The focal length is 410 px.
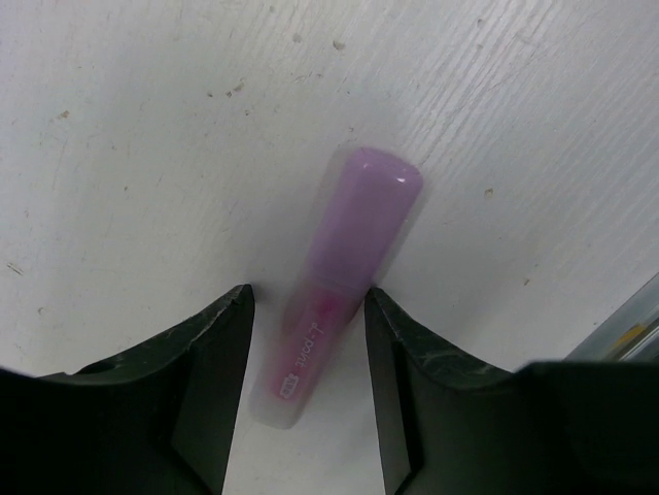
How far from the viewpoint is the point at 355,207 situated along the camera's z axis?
134 mm

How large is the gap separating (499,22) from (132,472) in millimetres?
135

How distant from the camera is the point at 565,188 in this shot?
5.08 inches

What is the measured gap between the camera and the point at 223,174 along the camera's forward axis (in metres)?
0.13

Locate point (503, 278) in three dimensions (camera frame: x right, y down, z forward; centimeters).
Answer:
(6.5, 1.0, 14.4)

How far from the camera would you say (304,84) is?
12.0 cm

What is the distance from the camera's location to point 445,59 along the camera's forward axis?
0.378 feet

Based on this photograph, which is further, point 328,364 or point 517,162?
point 328,364

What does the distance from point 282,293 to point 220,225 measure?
0.03m

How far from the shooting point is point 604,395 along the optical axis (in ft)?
0.11

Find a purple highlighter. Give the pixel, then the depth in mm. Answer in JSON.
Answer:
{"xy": [345, 278], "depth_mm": 144}

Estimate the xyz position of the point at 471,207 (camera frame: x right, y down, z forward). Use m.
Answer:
(0.049, -0.014, 0.134)

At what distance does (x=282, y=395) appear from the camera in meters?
0.17

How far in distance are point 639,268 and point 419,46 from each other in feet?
0.35

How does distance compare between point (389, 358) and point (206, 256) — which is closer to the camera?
point (389, 358)

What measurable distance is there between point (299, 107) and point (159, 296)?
89mm

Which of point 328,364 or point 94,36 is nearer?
point 94,36

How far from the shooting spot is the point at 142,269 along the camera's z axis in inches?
5.93
